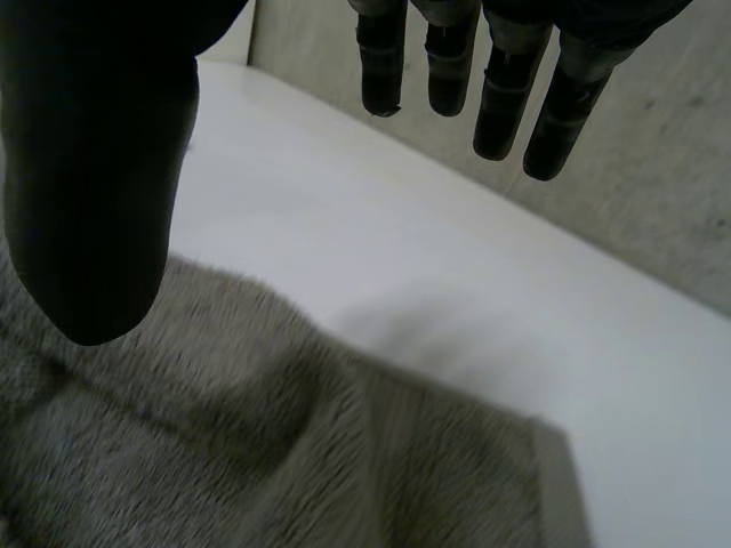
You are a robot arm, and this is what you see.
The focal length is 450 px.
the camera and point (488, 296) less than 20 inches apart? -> yes
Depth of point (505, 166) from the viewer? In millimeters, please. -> 566
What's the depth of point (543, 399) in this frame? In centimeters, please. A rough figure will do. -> 25
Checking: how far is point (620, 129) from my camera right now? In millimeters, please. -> 473
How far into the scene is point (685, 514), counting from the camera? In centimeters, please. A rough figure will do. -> 20
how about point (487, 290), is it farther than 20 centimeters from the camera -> yes
